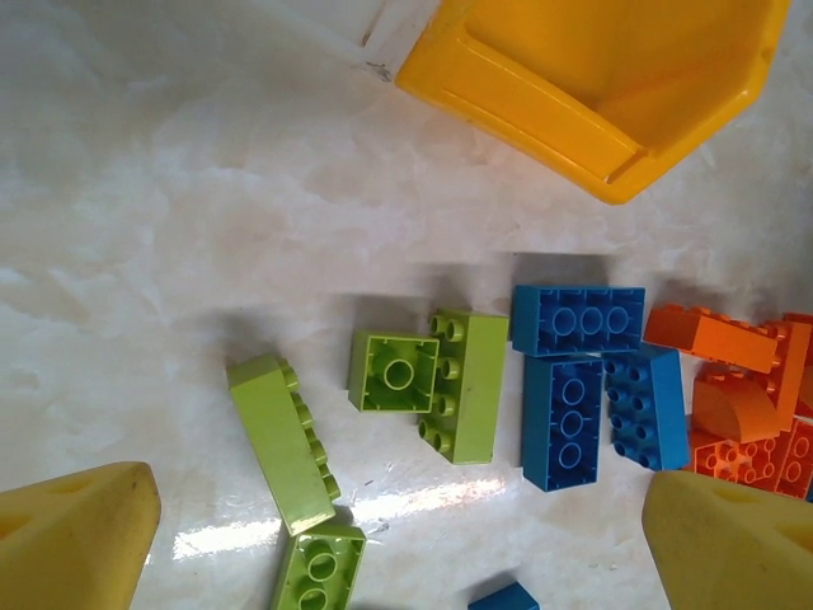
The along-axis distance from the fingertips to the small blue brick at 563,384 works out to 5.1 in.
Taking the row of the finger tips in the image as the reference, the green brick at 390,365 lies above it.
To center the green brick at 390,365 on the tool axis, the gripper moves 0.2 in left and 1.7 in down.
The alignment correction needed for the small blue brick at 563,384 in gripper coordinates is 3.0 in right and 2.6 in down.
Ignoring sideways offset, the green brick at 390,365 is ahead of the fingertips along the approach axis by 4.4 in.
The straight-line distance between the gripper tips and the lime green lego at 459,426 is 4.6 in.
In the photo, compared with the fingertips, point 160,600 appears lower.
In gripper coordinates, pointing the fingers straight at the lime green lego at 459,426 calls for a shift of 0.9 in right and 2.5 in down.
